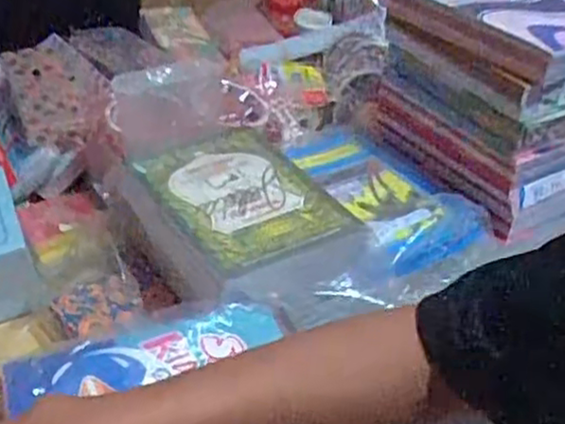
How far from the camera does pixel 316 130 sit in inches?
33.61

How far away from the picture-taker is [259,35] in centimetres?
109.4

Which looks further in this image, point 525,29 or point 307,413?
point 525,29

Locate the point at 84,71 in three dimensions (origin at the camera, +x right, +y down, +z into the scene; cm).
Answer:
(-25.7, -18.1, 91.9)

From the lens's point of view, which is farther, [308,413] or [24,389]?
[24,389]

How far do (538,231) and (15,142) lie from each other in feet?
1.953

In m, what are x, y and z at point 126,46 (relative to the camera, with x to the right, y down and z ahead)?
(-0.207, -0.216, 0.942)

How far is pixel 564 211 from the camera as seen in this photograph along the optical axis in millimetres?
775

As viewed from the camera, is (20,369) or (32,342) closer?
(20,369)

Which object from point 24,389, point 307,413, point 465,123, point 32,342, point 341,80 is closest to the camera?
point 307,413

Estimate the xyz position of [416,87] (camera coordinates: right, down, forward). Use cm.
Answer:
(14.3, -13.1, 77.1)

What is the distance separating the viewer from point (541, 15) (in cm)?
69.6

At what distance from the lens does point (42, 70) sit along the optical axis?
88.1 cm

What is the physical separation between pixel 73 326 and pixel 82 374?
138 mm

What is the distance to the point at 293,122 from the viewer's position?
855 millimetres

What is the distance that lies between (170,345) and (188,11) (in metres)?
0.677

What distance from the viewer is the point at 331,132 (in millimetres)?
844

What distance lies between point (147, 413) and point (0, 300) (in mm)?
373

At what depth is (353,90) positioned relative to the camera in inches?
35.99

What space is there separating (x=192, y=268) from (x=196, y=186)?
90mm

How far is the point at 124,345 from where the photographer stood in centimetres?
52.5

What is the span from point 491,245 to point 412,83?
0.638ft

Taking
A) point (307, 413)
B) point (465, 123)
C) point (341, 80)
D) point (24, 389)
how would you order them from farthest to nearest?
1. point (341, 80)
2. point (465, 123)
3. point (24, 389)
4. point (307, 413)
